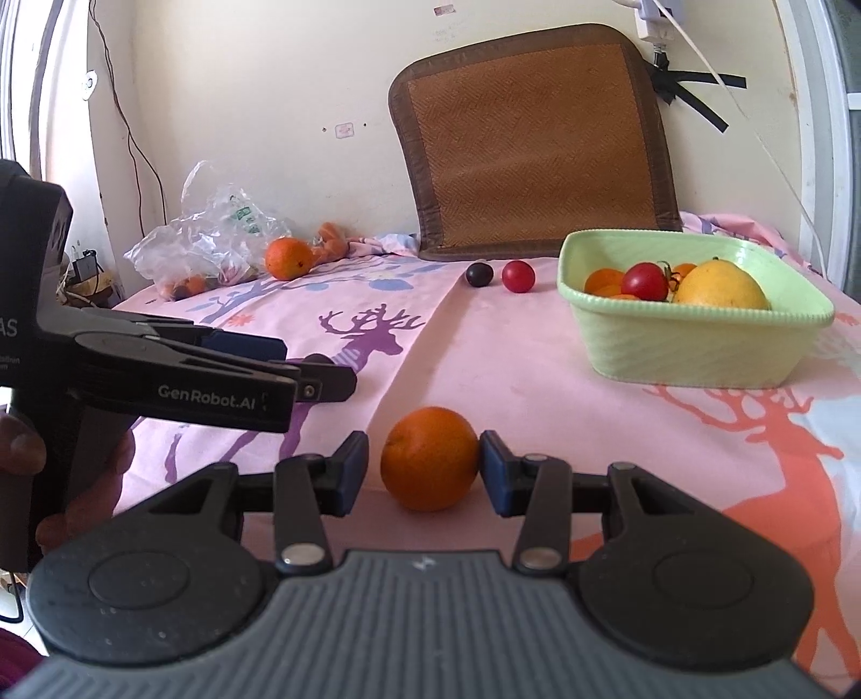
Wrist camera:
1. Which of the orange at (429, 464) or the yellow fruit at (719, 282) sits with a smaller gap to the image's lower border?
the orange
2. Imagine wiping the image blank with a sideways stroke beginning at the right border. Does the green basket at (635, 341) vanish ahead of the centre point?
yes
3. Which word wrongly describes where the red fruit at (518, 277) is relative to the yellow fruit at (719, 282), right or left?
right
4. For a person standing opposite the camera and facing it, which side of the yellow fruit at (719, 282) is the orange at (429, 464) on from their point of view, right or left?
right
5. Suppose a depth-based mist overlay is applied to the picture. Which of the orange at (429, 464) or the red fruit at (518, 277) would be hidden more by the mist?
the red fruit
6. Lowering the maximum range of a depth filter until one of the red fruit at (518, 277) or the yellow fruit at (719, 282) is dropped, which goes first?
the red fruit
